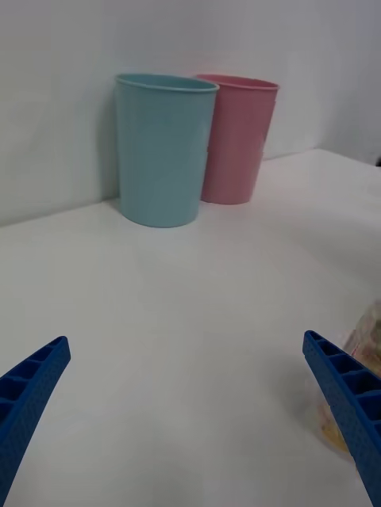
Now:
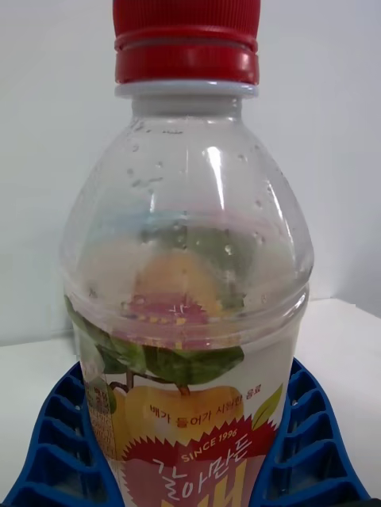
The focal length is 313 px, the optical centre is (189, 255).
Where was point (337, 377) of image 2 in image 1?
[323, 198]
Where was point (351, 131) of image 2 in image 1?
out of view
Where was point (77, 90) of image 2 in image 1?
out of view
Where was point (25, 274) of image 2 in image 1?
[56, 142]
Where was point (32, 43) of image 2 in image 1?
out of view
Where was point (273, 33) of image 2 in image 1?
out of view
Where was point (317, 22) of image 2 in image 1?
out of view
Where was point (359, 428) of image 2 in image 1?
[342, 224]
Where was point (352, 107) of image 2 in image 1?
out of view
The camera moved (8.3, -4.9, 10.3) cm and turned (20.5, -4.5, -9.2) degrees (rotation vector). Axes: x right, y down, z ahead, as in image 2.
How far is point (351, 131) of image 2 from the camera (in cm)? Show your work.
In image 1: out of view, so can't triangulate
Depth by eye ≈ 72.2 cm
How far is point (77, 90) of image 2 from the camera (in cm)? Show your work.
In image 1: out of view, so can't triangulate
Depth by eye ≈ 41.4 cm
